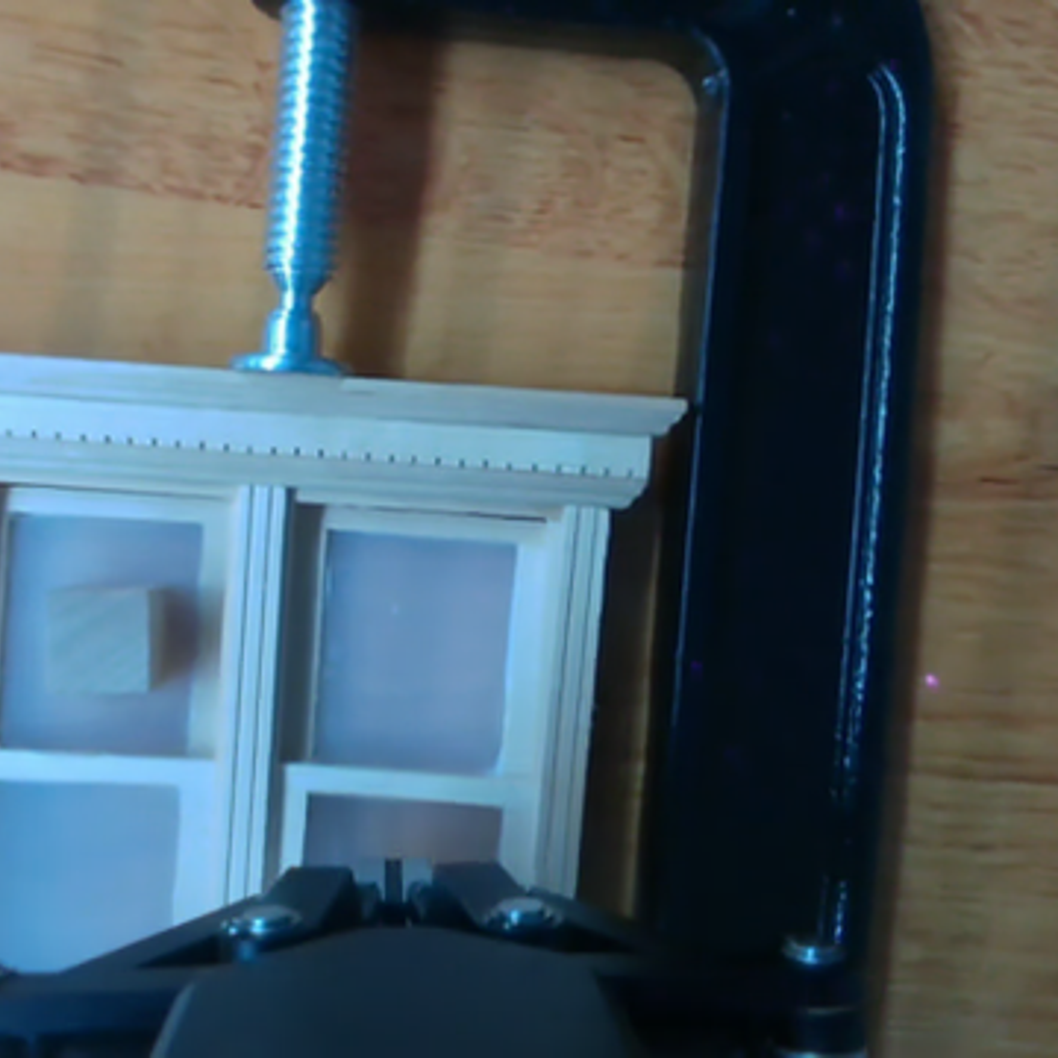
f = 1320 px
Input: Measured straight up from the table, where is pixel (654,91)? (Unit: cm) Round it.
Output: 0
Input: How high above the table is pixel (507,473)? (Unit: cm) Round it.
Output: 2
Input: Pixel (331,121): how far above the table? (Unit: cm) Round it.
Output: 2
